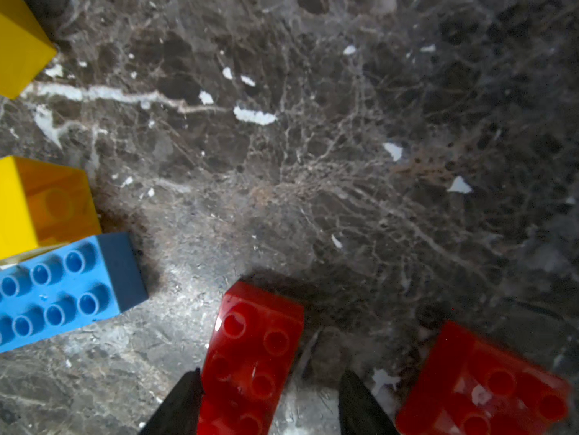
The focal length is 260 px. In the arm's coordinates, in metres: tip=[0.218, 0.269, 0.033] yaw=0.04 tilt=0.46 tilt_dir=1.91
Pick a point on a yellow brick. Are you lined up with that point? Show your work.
Yellow brick: pixel (10, 211)
Spot straight below the gripper: (268, 383)
Gap right in the image: about -0.091 m
Gap up in the image: about 0.059 m
Image right, in the arm's axes = (cos(yaw), sin(yaw)) = (cos(0.04), sin(0.04)) = (0.999, 0.040)
Image up, in the arm's axes = (-sin(yaw), cos(yaw)) = (-0.040, 0.999)
Move = gap right * image right + gap up * image up = -0.091 * (0.999, 0.040) + 0.059 * (-0.040, 0.999) = (-0.093, 0.055) m
Target = tip + move = (0.218, 0.269) + (-0.093, 0.055) = (0.125, 0.324) m
Length of the move = sqrt((-0.093)^2 + 0.055^2) = 0.108 m
Lined up (within 0.02 m)? 0.108 >= 0.02, so no
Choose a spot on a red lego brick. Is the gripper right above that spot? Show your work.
Red lego brick: pixel (252, 359)
Spot straight below the gripper: (268, 383)
Gap right in the image: about -0.006 m
Gap up in the image: about 0.009 m
Image right, in the arm's axes = (cos(yaw), sin(yaw)) = (cos(0.04), sin(0.04)) = (0.999, 0.040)
Image up, in the arm's axes = (-sin(yaw), cos(yaw)) = (-0.040, 0.999)
Move = gap right * image right + gap up * image up = -0.006 * (0.999, 0.040) + 0.009 * (-0.040, 0.999) = (-0.006, 0.009) m
Target = tip + move = (0.218, 0.269) + (-0.006, 0.009) = (0.212, 0.278) m
Length of the move = sqrt((-0.006)^2 + 0.009^2) = 0.011 m
Lined up (within 0.02 m)? 0.011 < 0.02, so yes
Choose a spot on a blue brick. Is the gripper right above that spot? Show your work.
Blue brick: pixel (58, 290)
Spot straight below the gripper: (268, 383)
Gap right in the image: about -0.087 m
Gap up in the image: about 0.029 m
Image right, in the arm's axes = (cos(yaw), sin(yaw)) = (cos(0.04), sin(0.04)) = (0.999, 0.040)
Image up, in the arm's axes = (-sin(yaw), cos(yaw)) = (-0.040, 0.999)
Move = gap right * image right + gap up * image up = -0.087 * (0.999, 0.040) + 0.029 * (-0.040, 0.999) = (-0.088, 0.025) m
Target = tip + move = (0.218, 0.269) + (-0.088, 0.025) = (0.130, 0.294) m
Length of the move = sqrt((-0.088)^2 + 0.025^2) = 0.091 m
Lined up (within 0.02 m)? 0.091 >= 0.02, so no
